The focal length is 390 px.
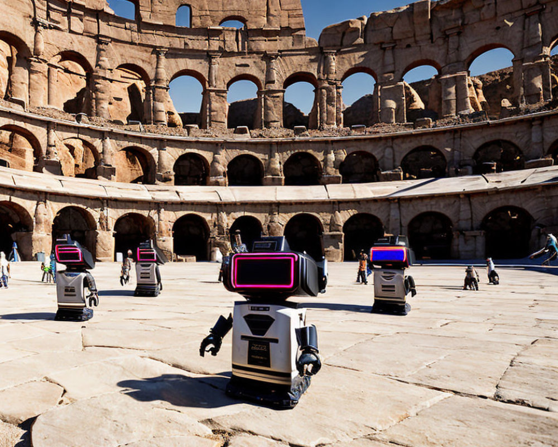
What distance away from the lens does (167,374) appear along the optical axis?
353 centimetres

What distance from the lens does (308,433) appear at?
94.9 inches

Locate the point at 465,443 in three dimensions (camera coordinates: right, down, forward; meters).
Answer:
(1.06, 1.25, 2.24)

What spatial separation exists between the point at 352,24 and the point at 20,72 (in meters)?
23.3

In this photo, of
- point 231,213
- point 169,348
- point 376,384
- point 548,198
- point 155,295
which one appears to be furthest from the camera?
point 231,213

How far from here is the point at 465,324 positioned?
229 inches

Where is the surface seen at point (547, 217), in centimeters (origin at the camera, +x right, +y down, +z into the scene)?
(1398, -33, 2056)

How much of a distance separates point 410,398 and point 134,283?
1128 centimetres

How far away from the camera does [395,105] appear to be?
29031 millimetres

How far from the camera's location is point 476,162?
29.8 metres

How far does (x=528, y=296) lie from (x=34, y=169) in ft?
83.8

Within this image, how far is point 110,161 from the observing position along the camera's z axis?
993 inches

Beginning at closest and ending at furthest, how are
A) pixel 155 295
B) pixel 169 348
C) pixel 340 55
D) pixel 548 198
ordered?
pixel 169 348 → pixel 155 295 → pixel 548 198 → pixel 340 55

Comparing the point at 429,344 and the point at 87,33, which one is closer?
the point at 429,344

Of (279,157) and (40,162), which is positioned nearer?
(40,162)

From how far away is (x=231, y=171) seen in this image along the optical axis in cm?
3117

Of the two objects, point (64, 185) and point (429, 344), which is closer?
point (429, 344)

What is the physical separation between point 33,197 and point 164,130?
9490 millimetres

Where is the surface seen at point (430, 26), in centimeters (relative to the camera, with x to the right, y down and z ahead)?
(1107, -1437, 2881)

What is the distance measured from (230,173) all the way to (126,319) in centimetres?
2559

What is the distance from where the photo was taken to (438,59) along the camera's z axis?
2878cm

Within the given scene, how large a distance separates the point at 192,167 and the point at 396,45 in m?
17.9

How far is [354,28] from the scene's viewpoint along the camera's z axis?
30000 mm
